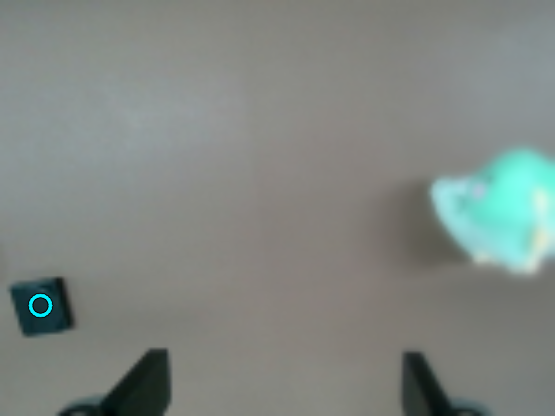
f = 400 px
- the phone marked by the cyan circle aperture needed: 7.9 cm
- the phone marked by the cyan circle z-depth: 60.3 cm
